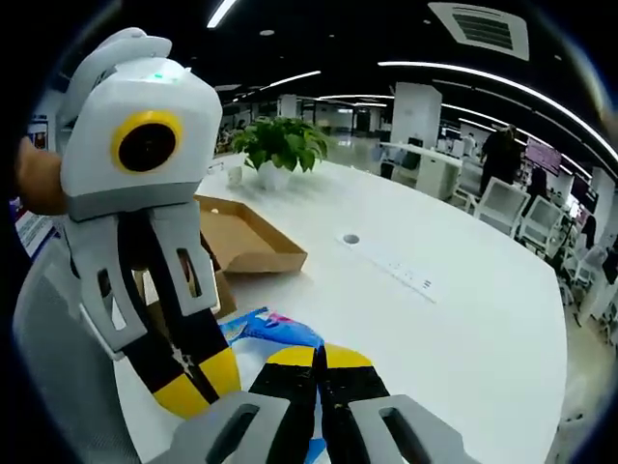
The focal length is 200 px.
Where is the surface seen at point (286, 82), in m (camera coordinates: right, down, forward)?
(-0.955, -4.915, 4.546)

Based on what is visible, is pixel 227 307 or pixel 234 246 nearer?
pixel 227 307

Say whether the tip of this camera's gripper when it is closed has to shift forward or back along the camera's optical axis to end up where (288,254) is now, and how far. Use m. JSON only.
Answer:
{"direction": "forward", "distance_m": 0.206}

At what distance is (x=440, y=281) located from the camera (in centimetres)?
38.2

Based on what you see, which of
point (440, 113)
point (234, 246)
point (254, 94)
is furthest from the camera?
point (254, 94)

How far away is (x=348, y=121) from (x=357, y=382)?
6.69m

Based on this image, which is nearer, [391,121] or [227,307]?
[227,307]

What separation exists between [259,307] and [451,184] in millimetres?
3463

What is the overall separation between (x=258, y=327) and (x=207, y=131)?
12.2 cm

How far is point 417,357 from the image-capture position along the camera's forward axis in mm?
249

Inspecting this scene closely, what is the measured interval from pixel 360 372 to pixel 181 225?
4.32 inches

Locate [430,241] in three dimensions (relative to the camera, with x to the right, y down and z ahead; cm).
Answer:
(31.1, -1.9, 51.0)

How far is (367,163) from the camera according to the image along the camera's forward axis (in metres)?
4.38

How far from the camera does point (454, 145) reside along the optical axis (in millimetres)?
3883

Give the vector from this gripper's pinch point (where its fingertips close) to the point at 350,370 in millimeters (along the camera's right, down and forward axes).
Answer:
(2, -4, -53)

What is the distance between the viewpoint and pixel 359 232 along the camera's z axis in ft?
1.75

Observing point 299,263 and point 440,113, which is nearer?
point 299,263

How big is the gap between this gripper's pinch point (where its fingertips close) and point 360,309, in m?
0.21

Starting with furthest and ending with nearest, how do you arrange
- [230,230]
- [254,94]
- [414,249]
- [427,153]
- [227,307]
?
1. [254,94]
2. [427,153]
3. [414,249]
4. [230,230]
5. [227,307]

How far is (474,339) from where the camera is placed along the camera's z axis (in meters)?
0.26

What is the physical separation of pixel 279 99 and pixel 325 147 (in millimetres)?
6215

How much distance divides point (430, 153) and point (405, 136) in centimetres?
236.8

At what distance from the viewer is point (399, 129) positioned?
4.49 m

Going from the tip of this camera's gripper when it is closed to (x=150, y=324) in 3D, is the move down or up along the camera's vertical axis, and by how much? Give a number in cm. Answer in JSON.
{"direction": "up", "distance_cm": 2.1}

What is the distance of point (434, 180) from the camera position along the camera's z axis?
8.328 feet

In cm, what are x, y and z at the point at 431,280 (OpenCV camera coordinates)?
(23.9, 6.9, 38.4)

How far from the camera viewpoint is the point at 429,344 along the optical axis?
265 mm
